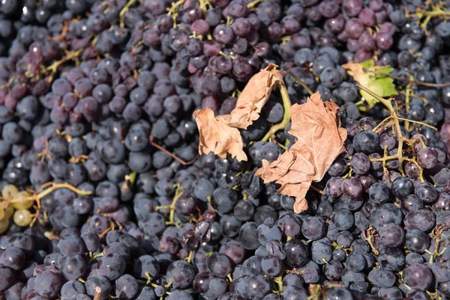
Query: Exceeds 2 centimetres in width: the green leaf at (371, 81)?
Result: Yes
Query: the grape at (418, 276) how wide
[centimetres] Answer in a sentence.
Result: It's about 1.6 centimetres across.
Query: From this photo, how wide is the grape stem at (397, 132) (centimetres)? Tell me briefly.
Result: 4.3 centimetres or so.
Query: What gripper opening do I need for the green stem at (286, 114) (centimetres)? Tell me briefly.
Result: About 0.5 centimetres across.
